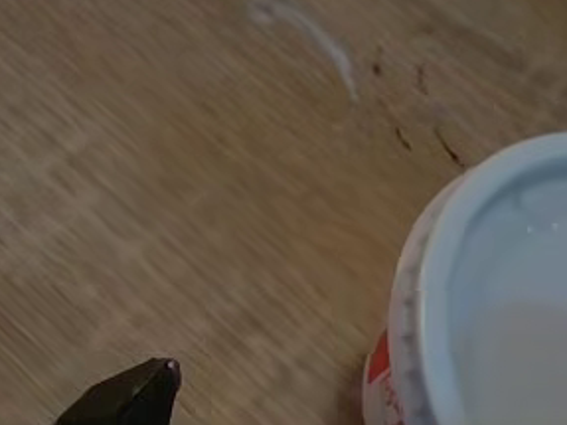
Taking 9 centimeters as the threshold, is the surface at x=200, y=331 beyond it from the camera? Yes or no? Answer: yes
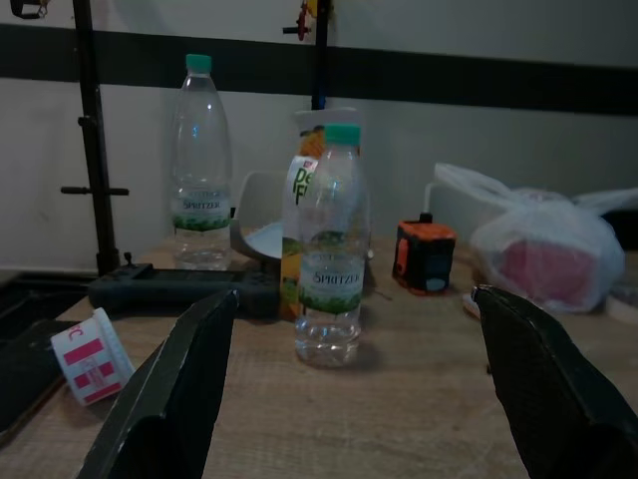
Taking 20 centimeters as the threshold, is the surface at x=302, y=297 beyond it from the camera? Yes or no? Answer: yes
